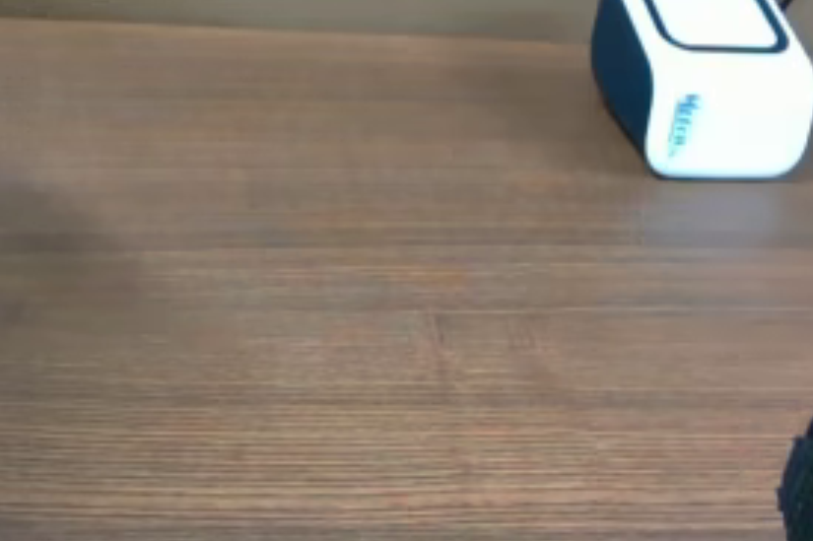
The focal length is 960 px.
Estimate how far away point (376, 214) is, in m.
0.447
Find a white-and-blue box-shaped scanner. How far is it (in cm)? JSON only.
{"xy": [699, 54], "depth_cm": 48.2}
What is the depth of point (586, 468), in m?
0.323
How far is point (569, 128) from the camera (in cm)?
53.6
